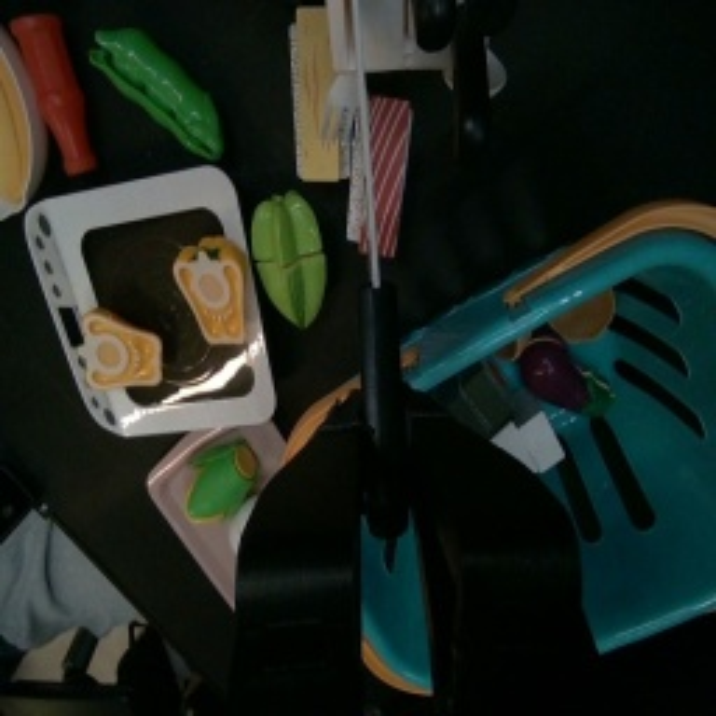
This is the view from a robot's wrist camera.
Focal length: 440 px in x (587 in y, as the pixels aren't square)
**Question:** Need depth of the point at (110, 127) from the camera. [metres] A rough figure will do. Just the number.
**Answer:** 0.33

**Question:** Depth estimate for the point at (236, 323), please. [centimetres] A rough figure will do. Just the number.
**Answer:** 32

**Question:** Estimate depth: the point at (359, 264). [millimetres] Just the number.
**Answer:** 347

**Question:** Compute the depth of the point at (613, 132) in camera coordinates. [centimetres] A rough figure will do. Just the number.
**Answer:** 30

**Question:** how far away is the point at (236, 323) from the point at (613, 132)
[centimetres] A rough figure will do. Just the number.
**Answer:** 28

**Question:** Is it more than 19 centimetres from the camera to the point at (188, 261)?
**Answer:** Yep

